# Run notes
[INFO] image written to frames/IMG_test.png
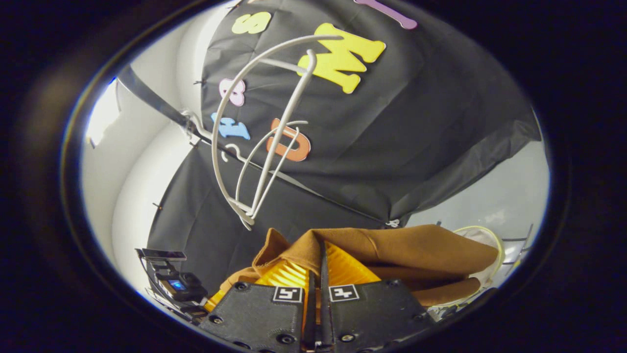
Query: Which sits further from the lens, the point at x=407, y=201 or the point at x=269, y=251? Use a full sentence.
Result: Of the point at x=269, y=251 and the point at x=407, y=201, the camera is farther from the point at x=407, y=201.
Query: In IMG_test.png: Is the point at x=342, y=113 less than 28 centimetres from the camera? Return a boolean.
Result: false
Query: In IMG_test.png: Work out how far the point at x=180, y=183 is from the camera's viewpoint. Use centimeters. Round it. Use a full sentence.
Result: The camera's distance to the point at x=180, y=183 comes out to 96 centimetres.
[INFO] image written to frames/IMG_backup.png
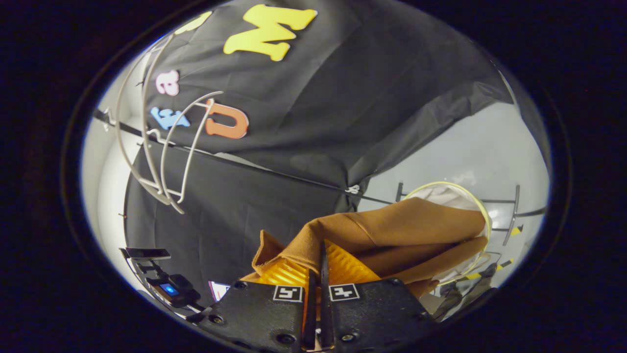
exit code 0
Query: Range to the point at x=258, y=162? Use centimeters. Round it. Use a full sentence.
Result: The distance from the camera to the point at x=258, y=162 is 114 centimetres.
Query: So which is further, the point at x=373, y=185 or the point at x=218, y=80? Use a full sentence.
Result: In this photo, of the point at x=373, y=185 and the point at x=218, y=80, the more distant one is the point at x=373, y=185.
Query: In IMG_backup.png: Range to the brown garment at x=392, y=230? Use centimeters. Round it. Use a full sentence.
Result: The camera sees the brown garment at x=392, y=230 at a depth of 14 centimetres.
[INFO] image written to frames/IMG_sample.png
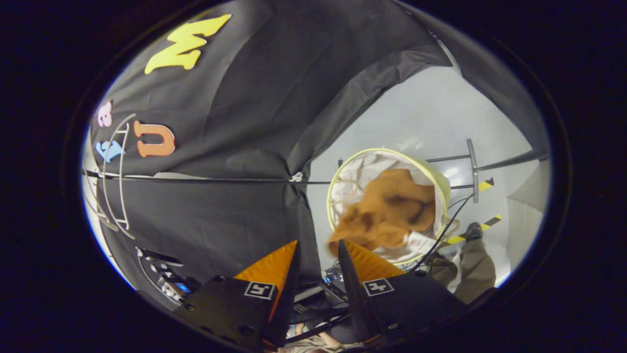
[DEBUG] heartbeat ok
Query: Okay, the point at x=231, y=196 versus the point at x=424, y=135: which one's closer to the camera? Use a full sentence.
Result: Looking at the point at x=231, y=196 and the point at x=424, y=135, the camera sits closer to the point at x=424, y=135.
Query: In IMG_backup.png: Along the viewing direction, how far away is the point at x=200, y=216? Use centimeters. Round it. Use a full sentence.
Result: The point at x=200, y=216 sits 96 centimetres from the camera.
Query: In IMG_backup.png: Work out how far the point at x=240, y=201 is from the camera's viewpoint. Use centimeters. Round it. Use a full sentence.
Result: Looking through the camera, the point at x=240, y=201 is about 103 centimetres away.
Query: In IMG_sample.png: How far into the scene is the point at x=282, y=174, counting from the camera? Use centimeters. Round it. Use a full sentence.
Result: The camera depth at the point at x=282, y=174 is 146 centimetres.
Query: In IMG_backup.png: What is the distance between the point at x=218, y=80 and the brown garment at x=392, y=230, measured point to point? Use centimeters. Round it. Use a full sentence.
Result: Going straight from the point at x=218, y=80 to the brown garment at x=392, y=230 covers 86 centimetres.
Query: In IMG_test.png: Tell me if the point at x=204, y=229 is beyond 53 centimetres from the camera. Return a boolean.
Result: true
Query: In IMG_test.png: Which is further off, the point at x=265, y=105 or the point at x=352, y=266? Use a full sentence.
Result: Of the point at x=265, y=105 and the point at x=352, y=266, the more remote from the camera is the point at x=265, y=105.
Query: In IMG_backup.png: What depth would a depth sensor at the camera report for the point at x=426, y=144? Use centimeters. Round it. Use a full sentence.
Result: The point at x=426, y=144 is at a depth of 87 centimetres.
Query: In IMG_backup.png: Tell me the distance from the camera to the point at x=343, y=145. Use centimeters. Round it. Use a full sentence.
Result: The camera is separated from the point at x=343, y=145 by 109 centimetres.
